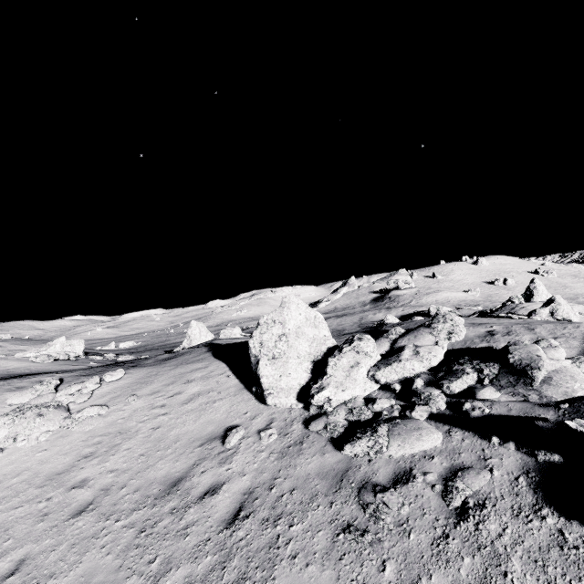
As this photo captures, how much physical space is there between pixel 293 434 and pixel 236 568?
319 centimetres

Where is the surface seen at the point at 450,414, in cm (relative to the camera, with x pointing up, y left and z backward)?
(-277, -358, -660)

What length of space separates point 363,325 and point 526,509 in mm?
54200

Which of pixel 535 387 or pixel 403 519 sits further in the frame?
pixel 535 387

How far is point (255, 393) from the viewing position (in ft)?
33.2

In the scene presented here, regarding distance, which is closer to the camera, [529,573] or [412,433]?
[529,573]

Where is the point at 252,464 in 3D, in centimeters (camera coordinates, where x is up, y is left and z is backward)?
(-421, 97, -710)

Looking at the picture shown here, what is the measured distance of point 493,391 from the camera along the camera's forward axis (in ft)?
21.5

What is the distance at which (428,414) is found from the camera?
672cm

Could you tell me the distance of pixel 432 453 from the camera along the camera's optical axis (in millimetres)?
5727

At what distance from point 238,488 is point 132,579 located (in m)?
2.22

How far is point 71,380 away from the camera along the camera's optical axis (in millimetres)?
15336

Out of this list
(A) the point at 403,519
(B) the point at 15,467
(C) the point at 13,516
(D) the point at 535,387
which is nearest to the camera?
(A) the point at 403,519

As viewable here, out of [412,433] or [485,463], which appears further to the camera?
[412,433]

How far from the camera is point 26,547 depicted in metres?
6.31

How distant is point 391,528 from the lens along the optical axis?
15.1 ft

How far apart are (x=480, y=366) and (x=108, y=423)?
12.2m

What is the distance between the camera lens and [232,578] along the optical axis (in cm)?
468

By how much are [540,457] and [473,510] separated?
154cm

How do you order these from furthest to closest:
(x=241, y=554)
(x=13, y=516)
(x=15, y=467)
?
(x=15, y=467) > (x=13, y=516) > (x=241, y=554)

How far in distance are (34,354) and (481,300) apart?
89819 mm

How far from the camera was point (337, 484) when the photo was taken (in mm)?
5746

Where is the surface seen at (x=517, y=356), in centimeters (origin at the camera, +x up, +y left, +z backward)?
(-152, -533, -689)
